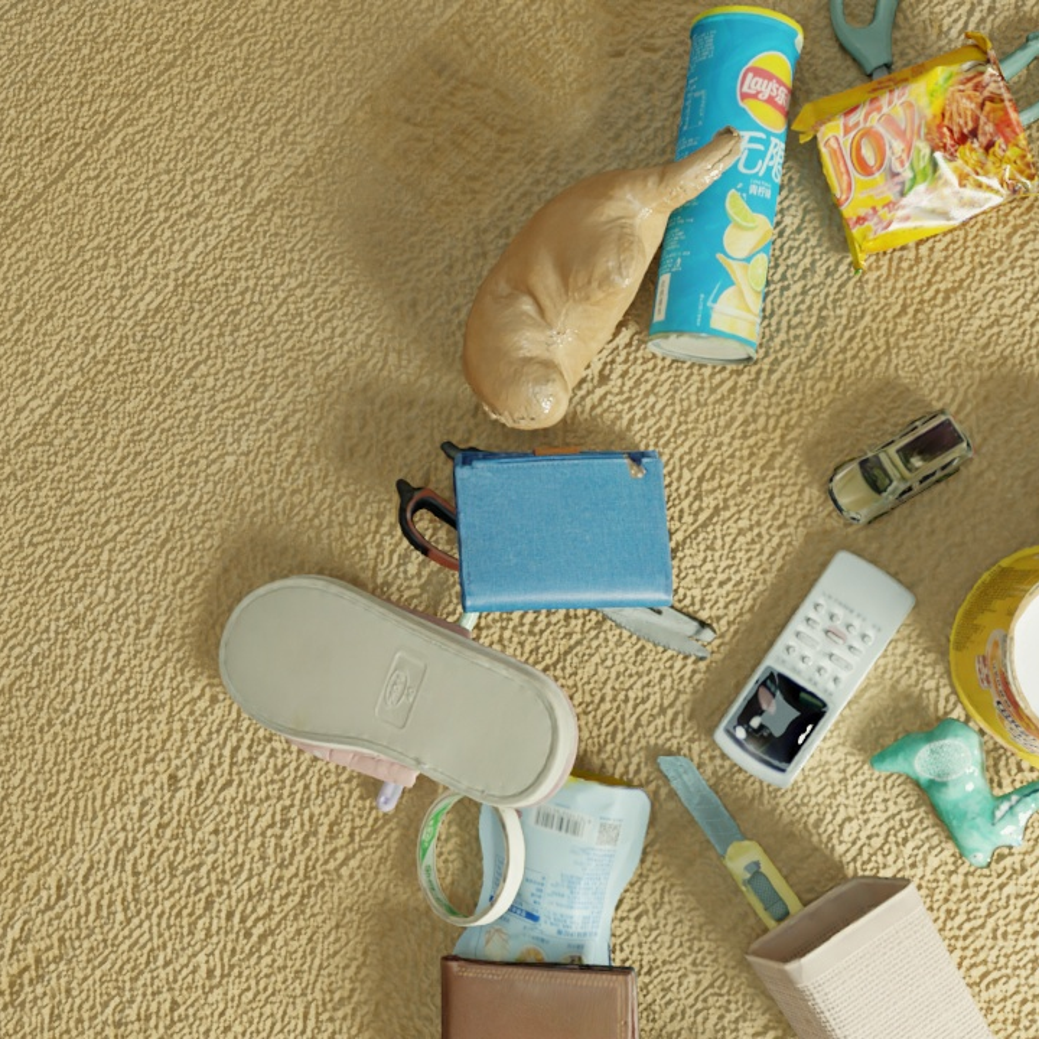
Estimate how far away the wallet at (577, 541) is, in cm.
82.2
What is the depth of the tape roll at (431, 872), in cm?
82.4
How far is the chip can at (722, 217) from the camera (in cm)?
83.1
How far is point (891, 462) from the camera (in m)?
0.797
